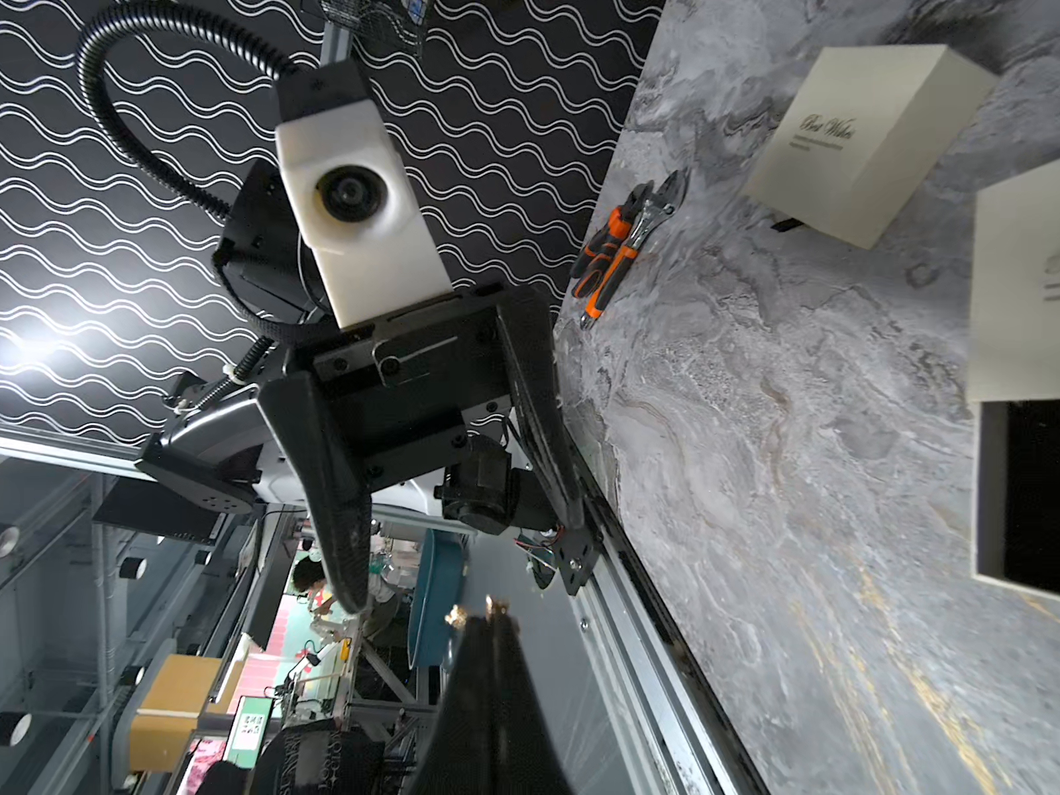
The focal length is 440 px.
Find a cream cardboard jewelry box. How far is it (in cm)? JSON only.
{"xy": [880, 111], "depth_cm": 21.8}
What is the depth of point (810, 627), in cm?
23.2
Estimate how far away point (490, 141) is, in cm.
65.8
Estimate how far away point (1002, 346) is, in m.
0.158
